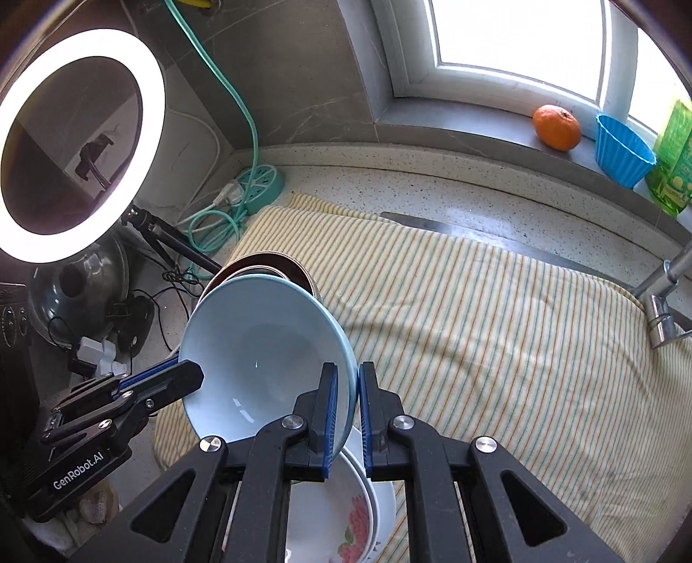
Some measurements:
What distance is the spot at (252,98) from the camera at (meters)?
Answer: 0.358
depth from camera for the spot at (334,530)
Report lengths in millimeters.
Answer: 173
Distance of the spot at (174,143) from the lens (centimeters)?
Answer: 37.9
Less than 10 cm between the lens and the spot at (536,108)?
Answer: No.
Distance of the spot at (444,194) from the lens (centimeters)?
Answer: 36.3
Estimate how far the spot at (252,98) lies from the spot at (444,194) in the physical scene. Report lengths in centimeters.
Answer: 37.8
